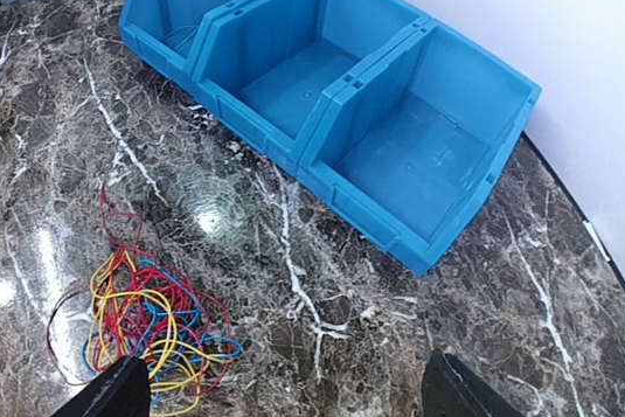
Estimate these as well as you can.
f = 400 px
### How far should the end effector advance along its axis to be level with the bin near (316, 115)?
Approx. 0.271m.

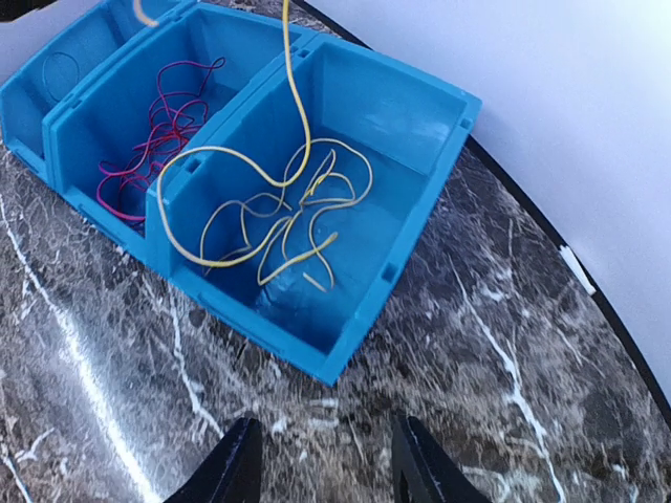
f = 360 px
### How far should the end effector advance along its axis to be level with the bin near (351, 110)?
Approx. 0.297m.

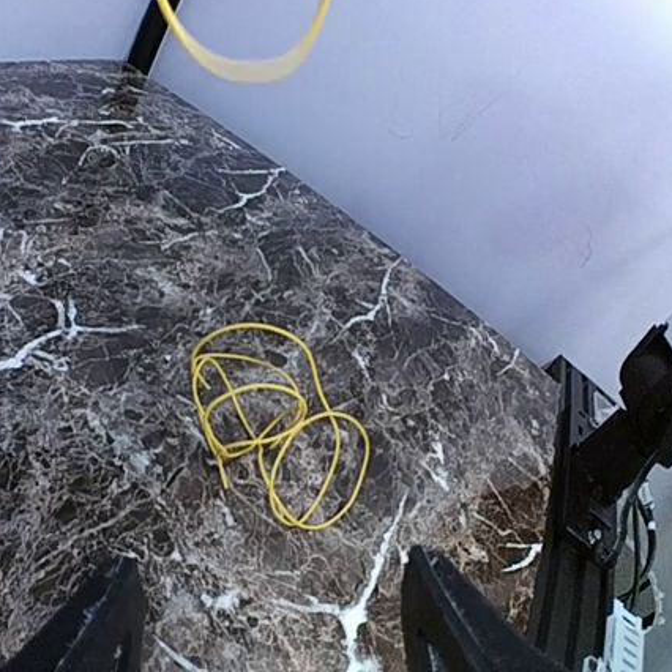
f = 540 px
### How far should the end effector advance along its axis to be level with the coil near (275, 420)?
Approx. 0.198m.

